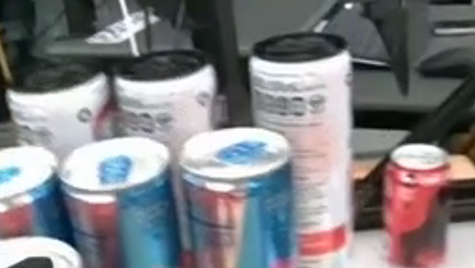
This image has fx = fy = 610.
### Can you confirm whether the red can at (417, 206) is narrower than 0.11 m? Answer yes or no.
yes

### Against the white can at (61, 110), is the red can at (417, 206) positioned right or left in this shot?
right

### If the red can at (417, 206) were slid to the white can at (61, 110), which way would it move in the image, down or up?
up

